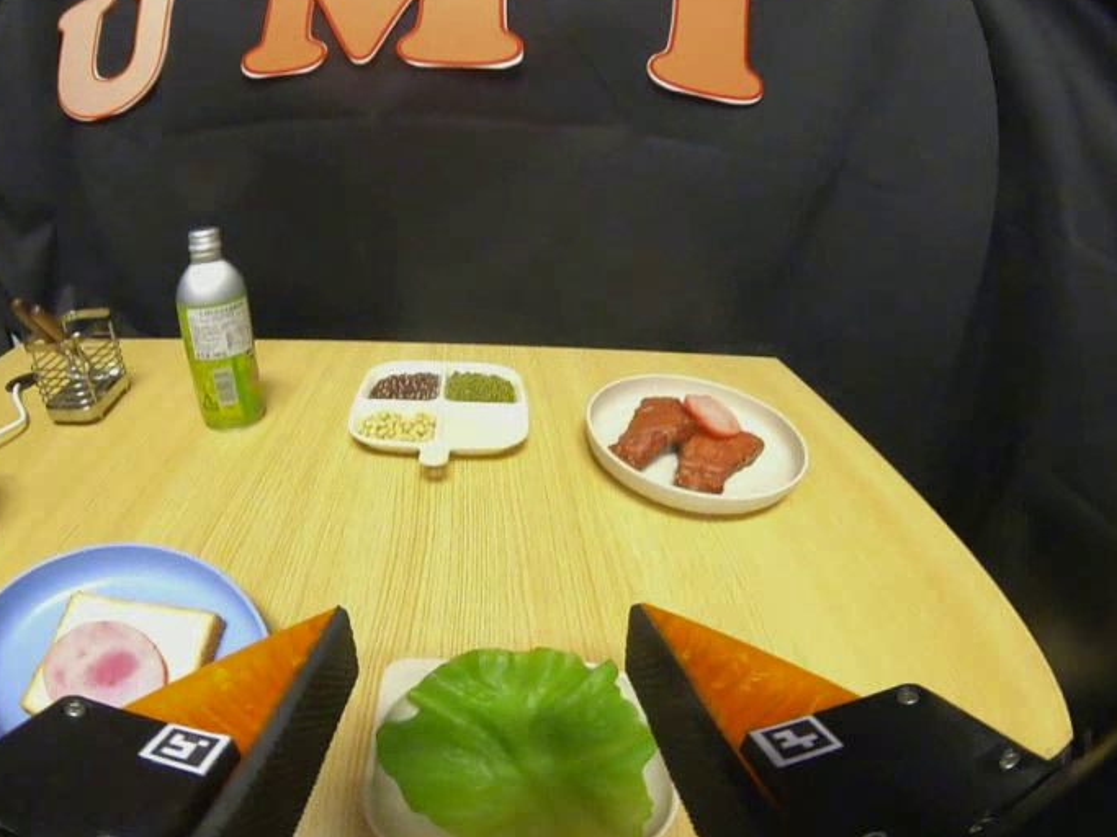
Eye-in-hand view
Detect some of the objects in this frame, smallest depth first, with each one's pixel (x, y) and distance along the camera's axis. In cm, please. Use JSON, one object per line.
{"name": "ham slice", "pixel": [113, 664], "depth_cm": 19.4}
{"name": "white bread slice", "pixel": [187, 640], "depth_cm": 22.6}
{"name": "green bottle", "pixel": [215, 326], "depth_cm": 40.5}
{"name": "cooked meat piece", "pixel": [705, 461], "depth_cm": 41.0}
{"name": "white round plate", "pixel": [782, 465], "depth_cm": 41.8}
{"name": "metal wire basket", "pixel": [79, 378], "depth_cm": 42.9}
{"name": "cooked meat piece", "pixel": [658, 424], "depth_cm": 44.4}
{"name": "white divided tray", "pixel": [460, 427], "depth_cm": 46.0}

